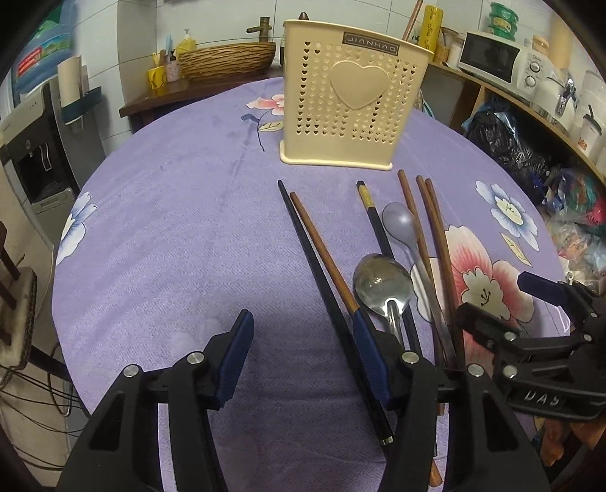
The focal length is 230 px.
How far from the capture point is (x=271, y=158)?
23.9 centimetres

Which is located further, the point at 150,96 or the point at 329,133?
the point at 150,96

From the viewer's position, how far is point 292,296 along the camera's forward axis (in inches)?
5.59

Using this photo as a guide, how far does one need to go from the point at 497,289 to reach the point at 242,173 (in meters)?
0.27

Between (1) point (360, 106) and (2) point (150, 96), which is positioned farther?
(2) point (150, 96)

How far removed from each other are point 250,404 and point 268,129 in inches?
12.40

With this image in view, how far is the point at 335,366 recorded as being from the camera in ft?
0.39

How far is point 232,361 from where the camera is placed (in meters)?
0.08

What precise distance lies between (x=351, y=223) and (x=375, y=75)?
0.14m

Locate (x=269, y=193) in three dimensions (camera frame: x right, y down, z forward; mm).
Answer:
(-30, -54, 201)

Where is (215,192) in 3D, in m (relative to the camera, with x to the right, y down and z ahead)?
(-0.080, -0.056, 0.196)

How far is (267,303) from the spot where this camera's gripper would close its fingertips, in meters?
0.02

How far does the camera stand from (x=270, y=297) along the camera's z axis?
5.52 inches

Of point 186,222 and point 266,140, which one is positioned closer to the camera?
point 186,222

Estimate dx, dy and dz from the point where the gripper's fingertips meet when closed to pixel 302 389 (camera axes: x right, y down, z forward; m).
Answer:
(-0.001, 0.037, -0.023)

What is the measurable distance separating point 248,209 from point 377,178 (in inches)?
5.61

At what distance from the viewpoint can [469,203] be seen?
0.24 meters

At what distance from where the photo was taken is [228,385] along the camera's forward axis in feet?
0.23

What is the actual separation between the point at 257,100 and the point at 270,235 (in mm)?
367

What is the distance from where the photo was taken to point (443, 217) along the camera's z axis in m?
0.21

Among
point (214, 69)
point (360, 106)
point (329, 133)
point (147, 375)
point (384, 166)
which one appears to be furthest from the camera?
point (214, 69)

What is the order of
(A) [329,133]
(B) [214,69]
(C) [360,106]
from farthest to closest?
(B) [214,69], (A) [329,133], (C) [360,106]

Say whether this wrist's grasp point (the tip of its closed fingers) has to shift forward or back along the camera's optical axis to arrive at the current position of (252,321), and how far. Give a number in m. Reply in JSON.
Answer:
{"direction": "back", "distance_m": 0.021}

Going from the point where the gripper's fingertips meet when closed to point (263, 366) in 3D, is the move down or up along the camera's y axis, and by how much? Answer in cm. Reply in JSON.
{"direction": "down", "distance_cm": 2.6}

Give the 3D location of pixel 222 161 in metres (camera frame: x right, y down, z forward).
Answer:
(-0.088, -0.101, 0.229)

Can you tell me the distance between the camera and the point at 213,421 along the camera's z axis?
0.09 m

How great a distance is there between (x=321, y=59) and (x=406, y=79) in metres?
0.08
